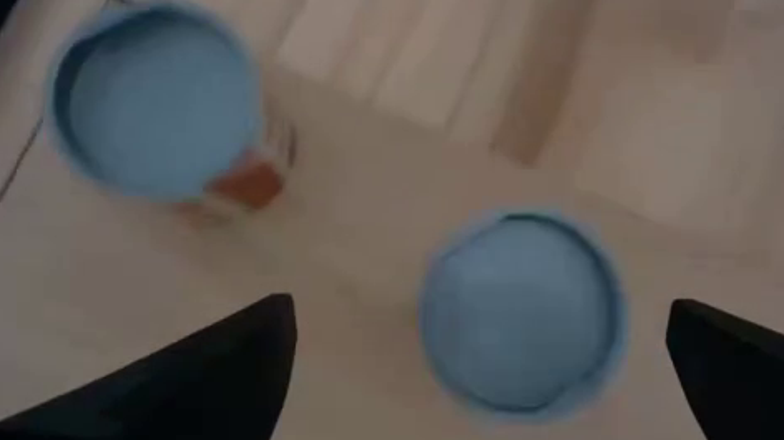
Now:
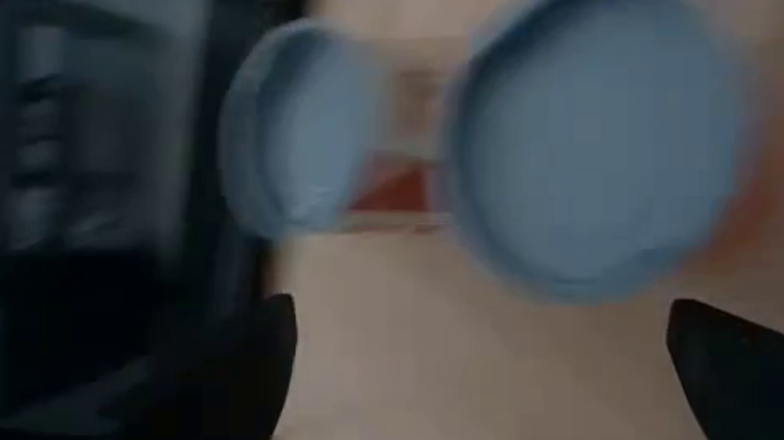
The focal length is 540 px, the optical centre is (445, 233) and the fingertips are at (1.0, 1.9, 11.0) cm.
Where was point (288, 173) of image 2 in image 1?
[99, 128]
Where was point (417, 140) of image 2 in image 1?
[272, 149]
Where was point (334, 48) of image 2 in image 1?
[209, 43]
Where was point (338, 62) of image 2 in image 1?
[211, 57]
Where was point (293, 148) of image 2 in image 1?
[108, 105]
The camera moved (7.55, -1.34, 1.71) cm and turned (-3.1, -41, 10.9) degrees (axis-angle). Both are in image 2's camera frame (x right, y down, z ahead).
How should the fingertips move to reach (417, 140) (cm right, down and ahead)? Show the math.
Same point in image 1: (272, 149)
Lens distortion: small
Corrected for the turn = (272, 149) rotated by (3.1, 41, -10.9) degrees = (657, 112)
Shift in x = 657 - 417 = 240 px
Pixels from centre = 657 - 445 = 212 px
Depth = (focal length · move right - pixels from centre · move ahead) / shift = (540 · 7.55 - 212 · 1.71) / 240 = (4077 - 362.52) / 240 = 3714.48 / 240 = 15.5 cm
Right of the camera = (x - centre x) · depth / focal length = (417 - 445) · 15.5 / 540 = -0.8 cm
Down from the camera = (y - centre y) · depth / focal length = (140 - 233) · 15.5 / 540 = -2.7 cm
Offset = (right, down, depth) - fingertips = (-0.8, -2.7, 15.5) - (1.0, 1.9, 11.0) = (-1.8, -4.6, 4.5) cm
Between the fingers? no
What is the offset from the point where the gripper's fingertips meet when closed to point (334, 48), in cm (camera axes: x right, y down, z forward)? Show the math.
Same point in image 1: (209, 43)
Lens distortion: small
Corrected for the turn = (209, 43) rotated by (3.1, 41, -10.9) degrees = (577, 31)
Shift in x = 577 - 334 = 243 px
Pixels from centre = 577 - 445 = 132 px
Depth = (focal length · move right - pixels from centre · move ahead) / shift = (540 · 7.55 - 132 · 1.71) / 243 = (4077 - 225.72) / 243 = 3851.28 / 243 = 15.8 cm
Right of the camera = (x - centre x) · depth / focal length = (334 - 445) · 15.8 / 540 = -3.2 cm
Down from the camera = (y - centre y) · depth / focal length = (48 - 233) · 15.8 / 540 = -5.4 cm
Offset = (right, down, depth) - fingertips = (-3.2, -5.4, 15.8) - (1.0, 1.9, 11.0) = (-4.2, -7.3, 4.8) cm
Between the fingers? no
